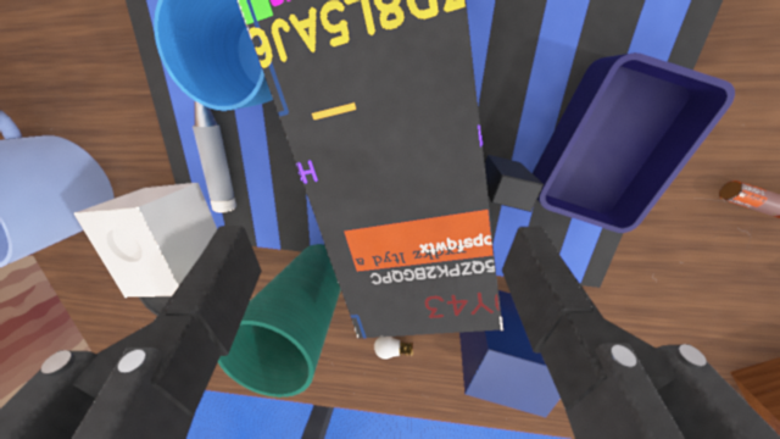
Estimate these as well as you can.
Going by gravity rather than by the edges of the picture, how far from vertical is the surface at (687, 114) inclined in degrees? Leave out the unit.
1
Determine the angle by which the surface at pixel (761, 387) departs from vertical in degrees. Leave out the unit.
0
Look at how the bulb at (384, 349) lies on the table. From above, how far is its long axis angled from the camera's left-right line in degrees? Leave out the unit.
2
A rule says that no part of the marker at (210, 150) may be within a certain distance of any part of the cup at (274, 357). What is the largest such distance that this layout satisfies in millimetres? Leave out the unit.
70
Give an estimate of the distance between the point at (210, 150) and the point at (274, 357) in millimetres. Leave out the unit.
170
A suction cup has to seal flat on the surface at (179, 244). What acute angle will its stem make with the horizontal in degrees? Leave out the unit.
0
